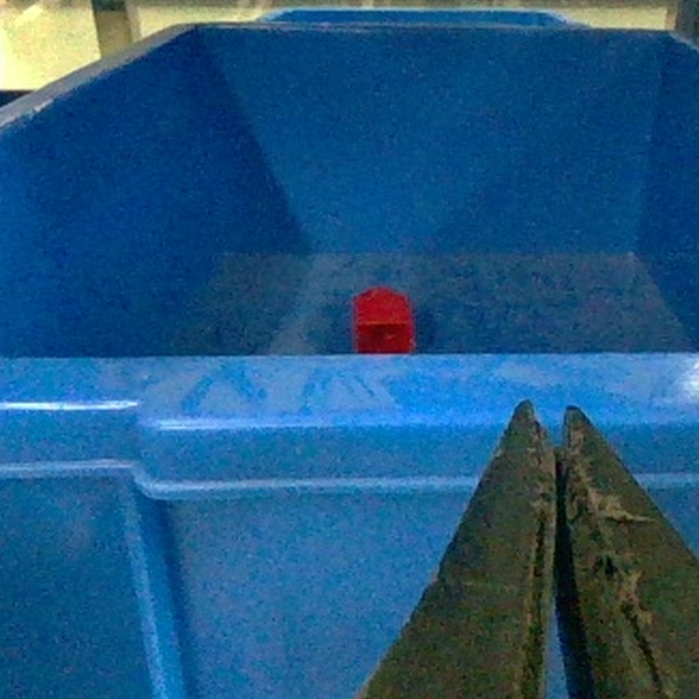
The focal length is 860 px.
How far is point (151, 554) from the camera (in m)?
0.16
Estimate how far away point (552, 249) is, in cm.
64.3
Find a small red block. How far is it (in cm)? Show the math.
Location: (384, 322)
Endpoints: (352, 319), (414, 319)
Span in the image = 414 - 352 = 62 px
Physical span ≈ 3.4 cm
Depth = focal length · physical span / span in the image = 860 · 3.4 / 62 = 47.2 cm
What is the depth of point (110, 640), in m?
0.18
